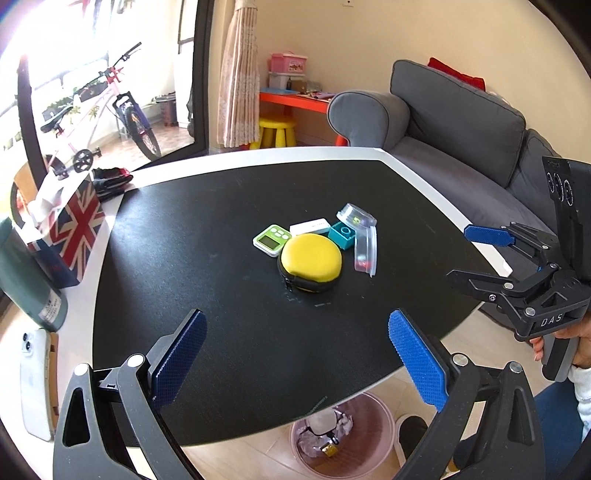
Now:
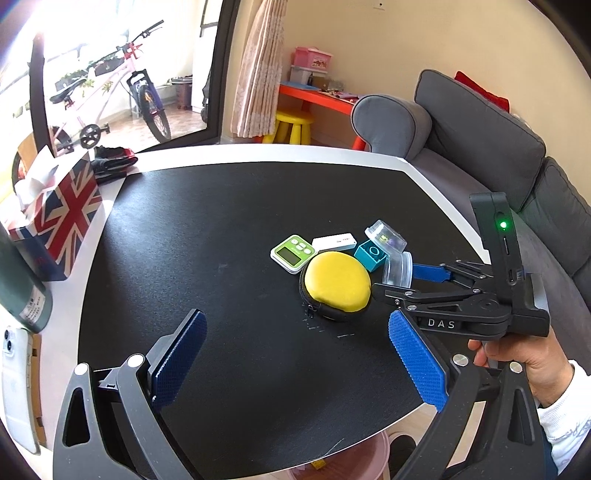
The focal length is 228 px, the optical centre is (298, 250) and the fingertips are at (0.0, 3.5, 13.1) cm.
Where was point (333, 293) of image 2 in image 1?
[305, 267]
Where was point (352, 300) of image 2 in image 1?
[324, 271]
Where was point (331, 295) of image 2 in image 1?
[304, 268]
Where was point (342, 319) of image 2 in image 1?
[318, 290]
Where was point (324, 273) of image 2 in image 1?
[298, 251]
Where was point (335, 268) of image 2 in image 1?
[307, 246]
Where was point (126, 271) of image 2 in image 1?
[131, 269]
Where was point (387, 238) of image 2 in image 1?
[359, 219]
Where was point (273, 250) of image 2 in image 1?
[255, 238]
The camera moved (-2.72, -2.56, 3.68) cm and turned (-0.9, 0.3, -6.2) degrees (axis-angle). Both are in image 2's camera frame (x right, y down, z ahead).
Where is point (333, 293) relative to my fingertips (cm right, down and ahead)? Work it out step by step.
In image 1: (305, 267)
Lens distortion: small
Without the rotation = (305, 267) rotated by (0.9, -0.3, 6.2) degrees = (302, 264)
Shift in x = 302 - 333 = -31 px
Pixels from centre = 302 - 298 = 4 px
Depth = (focal length · move right - pixels from centre · move ahead) / shift = (228 · (-2.72) - 4 · 3.68) / (-31) = (-620.16 - 14.72) / (-31) = -634.88 / (-31) = 20.5 cm
Right of the camera = (x - centre x) · depth / focal length = (333 - 298) · 20.5 / 228 = 3.1 cm
Down from the camera = (y - centre y) · depth / focal length = (293 - 250) · 20.5 / 228 = 3.9 cm
Offset = (right, down, depth) - fingertips = (3.1, 3.9, 20.5) - (0.0, 3.5, 13.1) = (3.1, 0.4, 7.4) cm
Is that point where the fingertips would close? no
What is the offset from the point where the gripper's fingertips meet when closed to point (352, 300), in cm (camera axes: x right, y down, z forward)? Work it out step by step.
In image 1: (324, 271)
Lens distortion: too large to triangulate
Estimated depth ≈ 20.5 cm
Right of the camera ≈ 5.1 cm
Down from the camera ≈ 4.7 cm
Offset = (right, down, depth) - fingertips = (5.1, 4.7, 20.5) - (0.0, 3.5, 13.1) = (5.1, 1.2, 7.4) cm
Is that point where the fingertips would close? no
